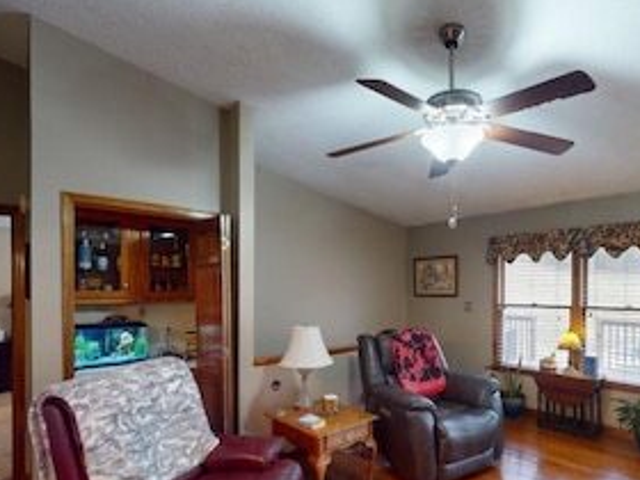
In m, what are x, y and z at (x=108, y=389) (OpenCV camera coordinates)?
(-0.97, 0.73, 2.29)

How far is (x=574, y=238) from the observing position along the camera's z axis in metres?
4.06

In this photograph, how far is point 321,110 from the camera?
131 inches

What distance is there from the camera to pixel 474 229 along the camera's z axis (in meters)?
5.02

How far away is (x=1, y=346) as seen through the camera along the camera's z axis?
597cm

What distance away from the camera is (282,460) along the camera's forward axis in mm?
2467

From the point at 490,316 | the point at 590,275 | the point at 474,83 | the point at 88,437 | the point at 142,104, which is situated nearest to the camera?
the point at 88,437

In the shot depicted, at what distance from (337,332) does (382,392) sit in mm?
1645

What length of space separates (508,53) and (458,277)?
3.19 meters

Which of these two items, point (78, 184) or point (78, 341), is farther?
point (78, 341)

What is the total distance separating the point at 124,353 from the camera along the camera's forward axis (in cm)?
398

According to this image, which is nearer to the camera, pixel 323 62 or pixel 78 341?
pixel 323 62

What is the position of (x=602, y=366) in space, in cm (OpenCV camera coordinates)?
(262, 117, 387)

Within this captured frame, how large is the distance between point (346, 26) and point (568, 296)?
129 inches

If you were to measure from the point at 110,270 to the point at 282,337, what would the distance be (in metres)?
1.58

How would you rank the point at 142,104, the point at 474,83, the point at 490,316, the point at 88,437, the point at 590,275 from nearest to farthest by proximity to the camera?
1. the point at 88,437
2. the point at 474,83
3. the point at 142,104
4. the point at 590,275
5. the point at 490,316

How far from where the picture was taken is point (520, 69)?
2429mm

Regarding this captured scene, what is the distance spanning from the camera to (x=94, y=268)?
12.6 ft

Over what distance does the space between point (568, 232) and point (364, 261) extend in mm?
2137

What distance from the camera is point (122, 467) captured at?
83.6 inches

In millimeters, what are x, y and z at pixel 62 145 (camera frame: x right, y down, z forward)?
(-1422, -505, 2975)

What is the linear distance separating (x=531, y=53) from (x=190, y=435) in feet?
8.56

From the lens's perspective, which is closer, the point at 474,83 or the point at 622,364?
the point at 474,83
